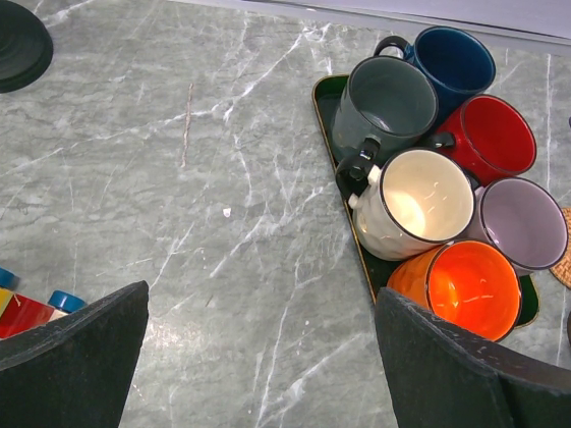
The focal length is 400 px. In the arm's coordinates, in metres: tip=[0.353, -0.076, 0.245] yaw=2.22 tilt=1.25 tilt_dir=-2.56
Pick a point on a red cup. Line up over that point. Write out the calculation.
Red cup: at (487, 137)
Where the gripper would land: (221, 355)
Gap right in the picture ≈ 0.261 m
Gap up in the picture ≈ 0.223 m
Picture right, in the arm's axes = (cos(yaw), sin(yaw)) = (cos(2.22), sin(2.22)) = (-0.605, 0.797)
Picture up, in the arm's axes = (-sin(yaw), cos(yaw)) = (-0.797, -0.605)
Move = gap right × picture right + gap up × picture up = 0.261 × (-0.605, 0.797) + 0.223 × (-0.797, -0.605) = (-0.336, 0.073) m
Target = tip + move = (0.353, -0.076) + (-0.336, 0.073) = (0.017, -0.003) m
Length of the move = √((-0.336)² + 0.073²) = 0.344 m
Lined up already (within 0.02 m)? 0.344 ≥ 0.02, so no
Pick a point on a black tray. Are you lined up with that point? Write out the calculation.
Black tray: at (326, 94)
Where the gripper would land: (221, 355)
Gap right in the picture ≈ 0.102 m
Gap up in the picture ≈ 0.294 m
Picture right, in the arm's axes = (cos(yaw), sin(yaw)) = (cos(2.22), sin(2.22)) = (-0.605, 0.797)
Picture up, in the arm's axes = (-sin(yaw), cos(yaw)) = (-0.797, -0.605)
Move = gap right × picture right + gap up × picture up = 0.102 × (-0.605, 0.797) + 0.294 × (-0.797, -0.605) = (-0.296, -0.097) m
Target = tip + move = (0.353, -0.076) + (-0.296, -0.097) = (0.057, -0.173) m
Length of the move = √((-0.296)² + (-0.097)²) = 0.311 m
Lined up (within 0.02 m)? 0.311 ≥ 0.02, so no
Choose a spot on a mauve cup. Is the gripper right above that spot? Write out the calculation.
Mauve cup: at (518, 218)
Where the gripper would land: (221, 355)
Gap right in the picture ≈ 0.284 m
Gap up in the picture ≈ 0.135 m
Picture right, in the arm's axes = (cos(yaw), sin(yaw)) = (cos(2.22), sin(2.22)) = (-0.605, 0.797)
Picture up, in the arm's axes = (-sin(yaw), cos(yaw)) = (-0.797, -0.605)
Move = gap right × picture right + gap up × picture up = 0.284 × (-0.605, 0.797) + 0.135 × (-0.797, -0.605) = (-0.279, 0.145) m
Target = tip + move = (0.353, -0.076) + (-0.279, 0.145) = (0.074, 0.069) m
Length of the move = √((-0.279)² + 0.145²) = 0.314 m
Lined up (within 0.02 m)? 0.314 ≥ 0.02, so no
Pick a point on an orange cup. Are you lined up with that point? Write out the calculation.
Orange cup: at (464, 280)
Where the gripper would land: (221, 355)
Gap right in the picture ≈ 0.225 m
Gap up in the picture ≈ 0.072 m
Picture right, in the arm's axes = (cos(yaw), sin(yaw)) = (cos(2.22), sin(2.22)) = (-0.605, 0.797)
Picture up, in the arm's axes = (-sin(yaw), cos(yaw)) = (-0.797, -0.605)
Move = gap right × picture right + gap up × picture up = 0.225 × (-0.605, 0.797) + 0.072 × (-0.797, -0.605) = (-0.194, 0.136) m
Target = tip + move = (0.353, -0.076) + (-0.194, 0.136) = (0.159, 0.060) m
Length of the move = √((-0.194)² + 0.136²) = 0.237 m
Lined up (within 0.02 m)? 0.237 ≥ 0.02, so no
